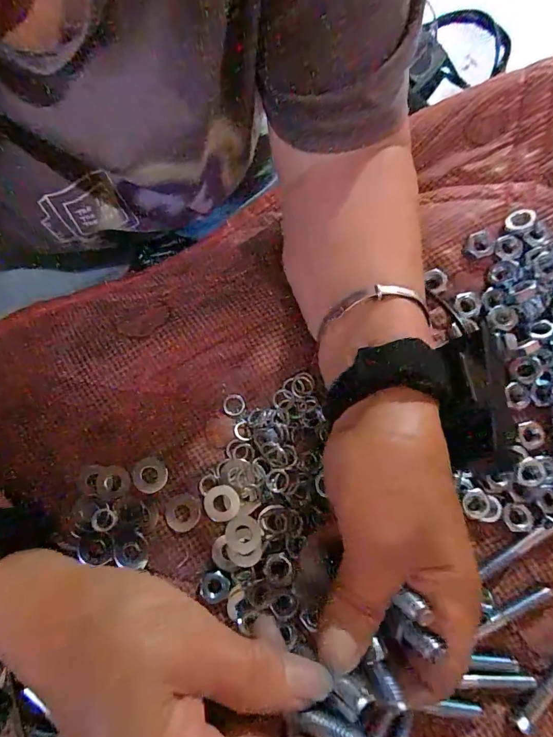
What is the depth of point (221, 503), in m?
0.230
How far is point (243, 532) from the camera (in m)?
0.227
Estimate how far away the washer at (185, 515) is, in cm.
23.4
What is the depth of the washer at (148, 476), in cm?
23.8
